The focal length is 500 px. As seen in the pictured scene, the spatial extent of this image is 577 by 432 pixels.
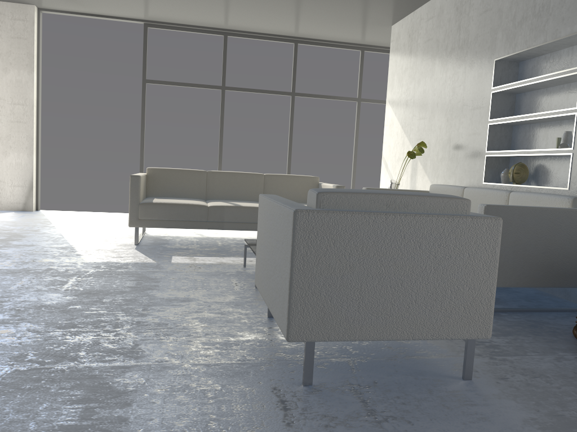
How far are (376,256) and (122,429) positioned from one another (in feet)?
3.00

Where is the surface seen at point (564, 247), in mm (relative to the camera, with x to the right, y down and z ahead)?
(1500, 170, 2718)

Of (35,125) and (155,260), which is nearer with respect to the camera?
(155,260)

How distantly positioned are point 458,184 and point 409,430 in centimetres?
333

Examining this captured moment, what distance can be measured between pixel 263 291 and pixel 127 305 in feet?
2.60

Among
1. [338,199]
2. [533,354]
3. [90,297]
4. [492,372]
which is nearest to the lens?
[338,199]

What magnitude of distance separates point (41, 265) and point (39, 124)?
12.0 ft

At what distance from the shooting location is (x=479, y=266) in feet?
5.70

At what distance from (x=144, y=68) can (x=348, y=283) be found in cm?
568

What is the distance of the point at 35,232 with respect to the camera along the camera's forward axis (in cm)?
459

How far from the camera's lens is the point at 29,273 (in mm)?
3028

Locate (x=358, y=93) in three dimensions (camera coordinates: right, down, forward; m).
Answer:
(0.99, -1.75, 7.08)

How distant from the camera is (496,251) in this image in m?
1.74

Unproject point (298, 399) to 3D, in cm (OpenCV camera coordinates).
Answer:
(3, 58, 157)

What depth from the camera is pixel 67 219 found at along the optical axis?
5.70m

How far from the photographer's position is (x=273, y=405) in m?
1.52

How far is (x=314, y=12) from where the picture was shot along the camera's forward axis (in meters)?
5.68

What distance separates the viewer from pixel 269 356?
1910 millimetres

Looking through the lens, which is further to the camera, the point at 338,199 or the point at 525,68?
the point at 525,68

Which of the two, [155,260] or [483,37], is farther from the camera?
[483,37]

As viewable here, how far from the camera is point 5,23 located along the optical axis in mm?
5968

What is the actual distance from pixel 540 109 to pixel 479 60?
72 cm

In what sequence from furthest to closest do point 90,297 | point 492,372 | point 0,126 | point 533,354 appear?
point 0,126 → point 90,297 → point 533,354 → point 492,372
